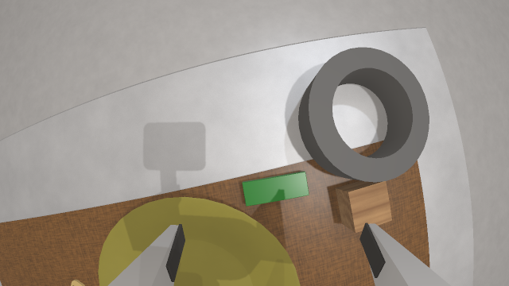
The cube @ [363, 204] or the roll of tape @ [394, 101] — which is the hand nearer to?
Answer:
The cube
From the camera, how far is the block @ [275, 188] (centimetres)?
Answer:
22.8 cm
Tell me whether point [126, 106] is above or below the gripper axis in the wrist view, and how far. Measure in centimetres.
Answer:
1.2 cm up
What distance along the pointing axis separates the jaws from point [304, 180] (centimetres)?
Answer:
10.7 cm
